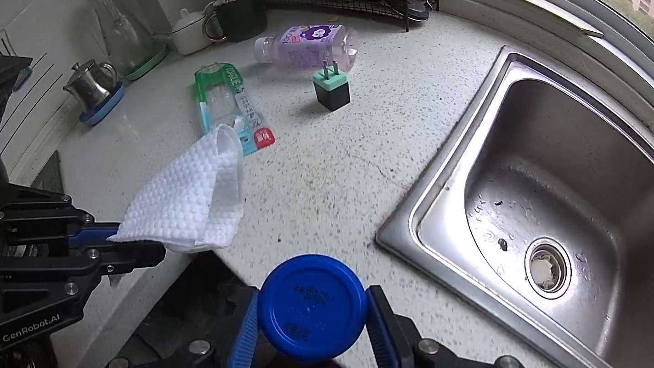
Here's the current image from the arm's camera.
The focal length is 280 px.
(1) Does the blue bottle cap at 312,306 measure less than 0.03 meters from side to side?
Solution: No
(2) Out of the small steel pot at 93,85 and the blue bottle cap at 312,306, which is closer in? Tell me briefly.
Solution: The blue bottle cap, I think.
(3) Estimate the camera's range to the utensil cup at 240,18. No need to be exact. Answer in a sentence.
Solution: Its depth is about 0.40 meters.
